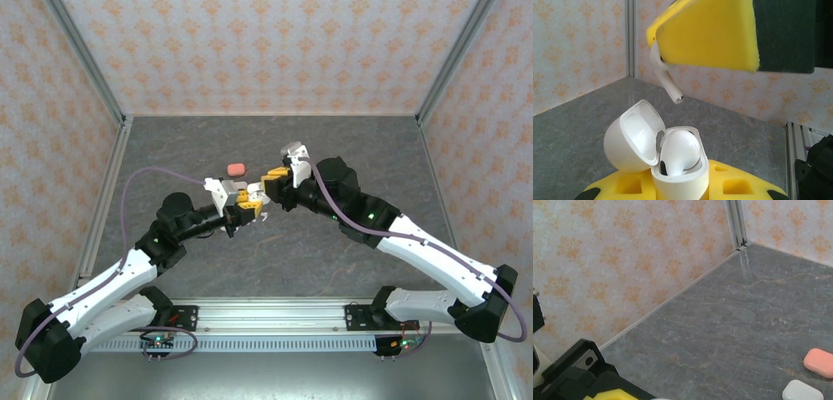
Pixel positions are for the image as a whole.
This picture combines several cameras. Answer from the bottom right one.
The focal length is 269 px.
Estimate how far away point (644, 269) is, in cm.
73.6
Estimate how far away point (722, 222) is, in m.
0.846
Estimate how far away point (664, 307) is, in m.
0.717
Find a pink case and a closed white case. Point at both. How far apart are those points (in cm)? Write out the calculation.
Pink case: at (823, 362), depth ≈ 45.5 cm
Closed white case: at (802, 397), depth ≈ 42.0 cm
Offset in the image plane ≈ 6.8 cm
Depth offset = 45.5 − 42.0 = 3.5 cm
Distance = √(offset in the image plane² + depth offset²) = √(6.8² + 3.5²) = 7.6 cm
